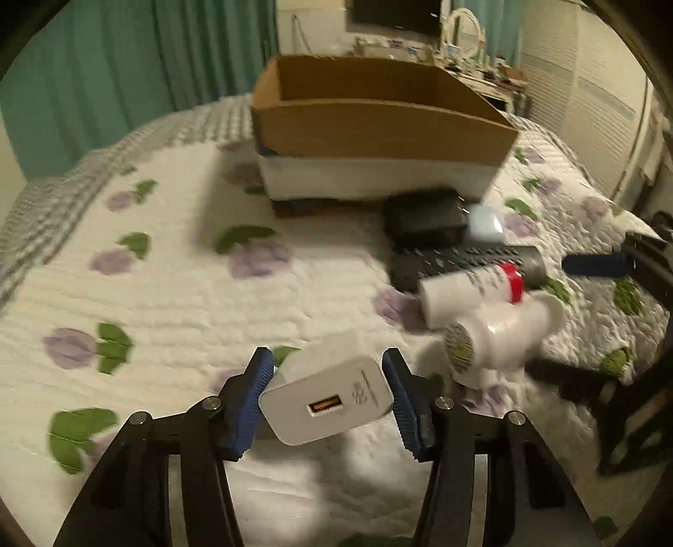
Find the depth of point (x=132, y=347). In centimetres, please.
Somewhere near 13.9cm.
In this photo, does point (x=497, y=178) lie less than 21cm from the point the shot was taken from?
no
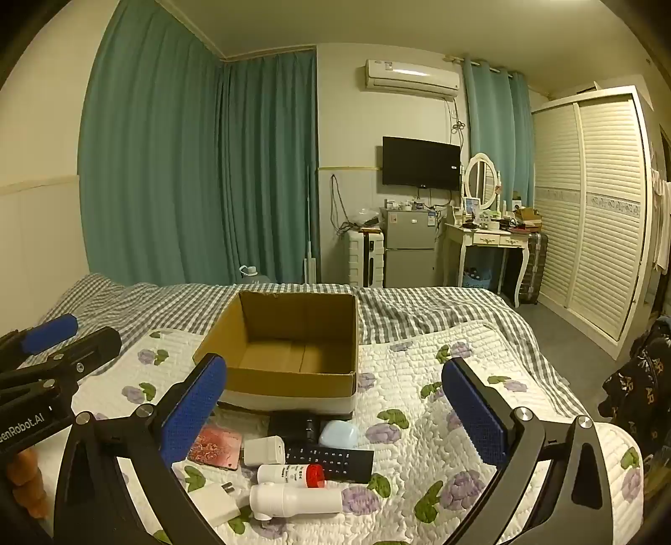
Find the depth of point (x=323, y=381). In centimetres, please.
Somewhere near 29.9cm.
In this photo, does point (x=431, y=477) lie less than 12cm from the point the shot was taken from?
no
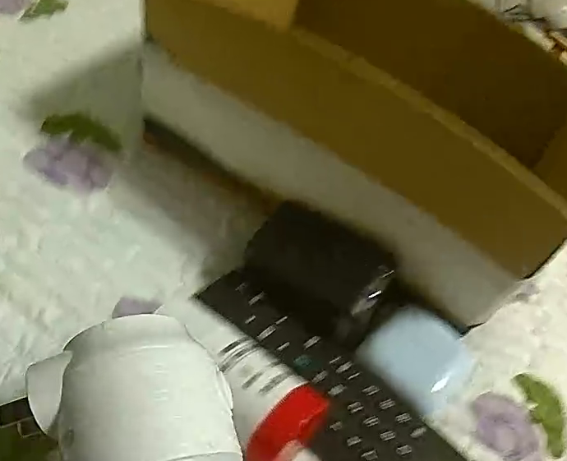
Find the depth of point (x=423, y=126). In centimetres, please.
Somewhere near 19.7cm.
In this photo, does point (x=99, y=169) lie less than 17cm from the point the shot was taken from?
no
